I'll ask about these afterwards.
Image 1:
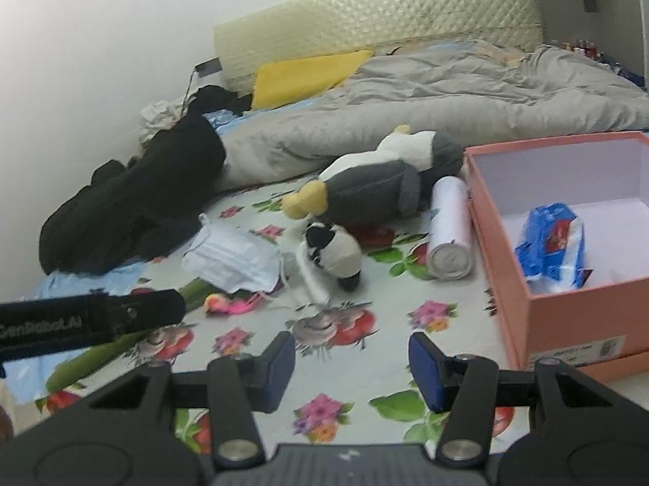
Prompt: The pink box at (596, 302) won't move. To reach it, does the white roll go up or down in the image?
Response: down

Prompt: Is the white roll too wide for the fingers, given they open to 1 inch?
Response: yes

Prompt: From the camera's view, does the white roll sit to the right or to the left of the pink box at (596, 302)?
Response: left

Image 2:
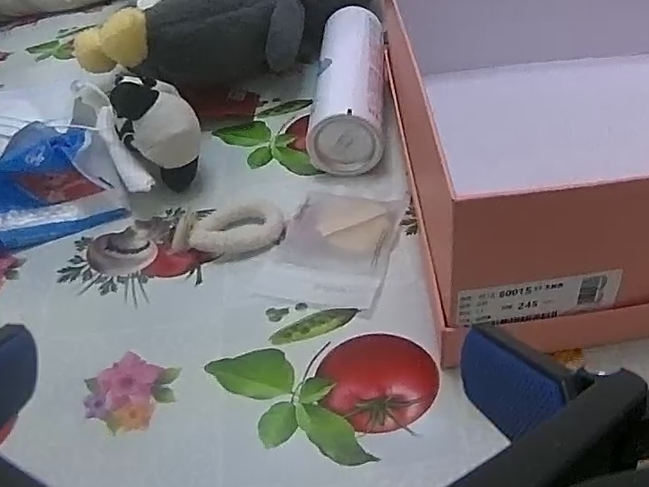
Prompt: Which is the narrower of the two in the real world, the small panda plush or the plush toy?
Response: small panda plush

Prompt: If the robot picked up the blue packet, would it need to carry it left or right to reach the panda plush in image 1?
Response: left

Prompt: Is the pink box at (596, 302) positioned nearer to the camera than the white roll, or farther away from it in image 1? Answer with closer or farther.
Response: closer

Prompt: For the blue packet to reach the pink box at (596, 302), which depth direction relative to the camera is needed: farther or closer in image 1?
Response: closer

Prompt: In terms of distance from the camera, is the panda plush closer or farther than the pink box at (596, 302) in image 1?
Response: farther

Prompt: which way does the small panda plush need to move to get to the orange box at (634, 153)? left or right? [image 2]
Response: right

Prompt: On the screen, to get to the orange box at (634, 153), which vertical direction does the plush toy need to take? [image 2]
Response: down

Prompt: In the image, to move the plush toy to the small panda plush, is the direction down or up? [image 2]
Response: down

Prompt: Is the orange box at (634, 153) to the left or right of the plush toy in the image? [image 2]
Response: right

